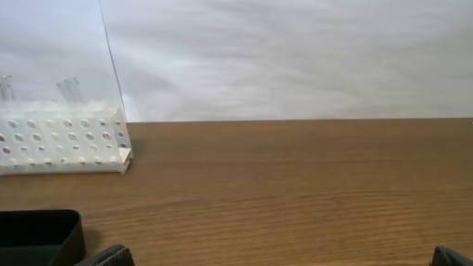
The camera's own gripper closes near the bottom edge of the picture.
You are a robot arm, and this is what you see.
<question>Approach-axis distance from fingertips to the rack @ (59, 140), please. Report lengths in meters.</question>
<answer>Roughly 0.309 m.</answer>
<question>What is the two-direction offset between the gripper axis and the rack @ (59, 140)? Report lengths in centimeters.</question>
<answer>31.1 cm left, then 8.7 cm down.</answer>
